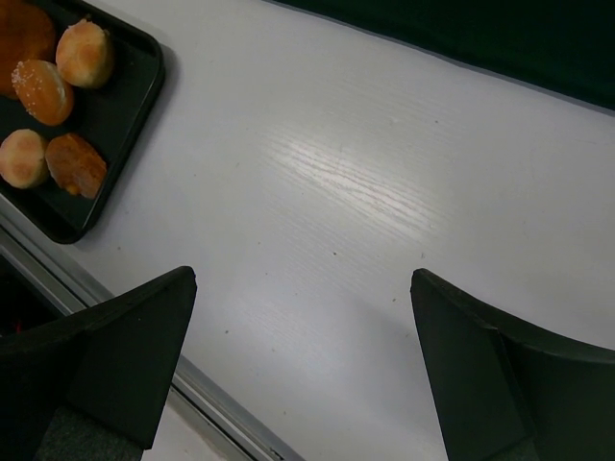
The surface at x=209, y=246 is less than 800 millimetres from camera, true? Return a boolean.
true

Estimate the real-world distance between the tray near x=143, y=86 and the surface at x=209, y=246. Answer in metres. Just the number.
0.191

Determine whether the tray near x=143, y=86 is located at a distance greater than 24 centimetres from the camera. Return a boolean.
true

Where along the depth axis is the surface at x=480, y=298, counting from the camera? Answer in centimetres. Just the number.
27.1

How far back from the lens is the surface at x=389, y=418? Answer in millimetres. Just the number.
288

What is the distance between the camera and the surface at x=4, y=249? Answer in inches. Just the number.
17.9

